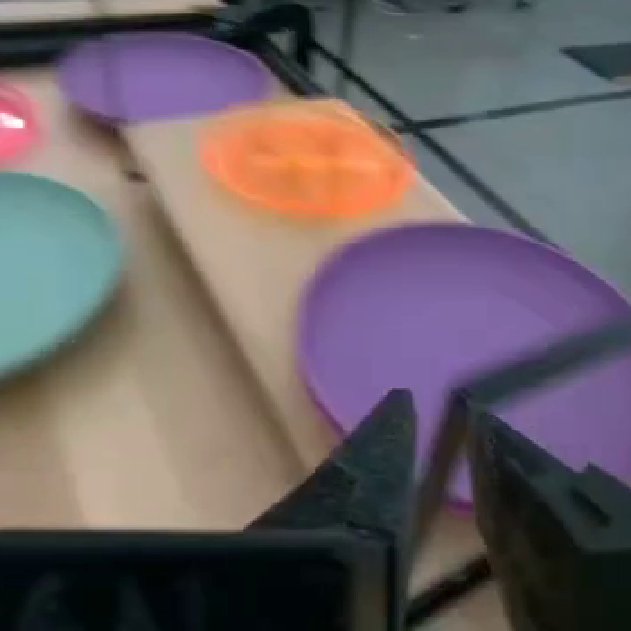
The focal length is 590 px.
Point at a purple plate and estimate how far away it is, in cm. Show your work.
Pixel: (159, 74)
Endpoints: (58, 77), (270, 77)
Apparent size = 270 - 58 = 212 px
Real size ≈ 19.2 cm
Depth = focal length × real size / apparent size = 590 × 19.2 / 212 = 53.4 cm
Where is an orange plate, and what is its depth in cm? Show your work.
Pixel: (297, 155)
Endpoints: (202, 159), (408, 159)
Apparent size = 408 - 202 = 206 px
Real size ≈ 15.4 cm
Depth = focal length × real size / apparent size = 590 × 15.4 / 206 = 44.1 cm
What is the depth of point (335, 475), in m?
0.071
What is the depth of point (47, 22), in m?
0.609
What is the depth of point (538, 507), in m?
0.069
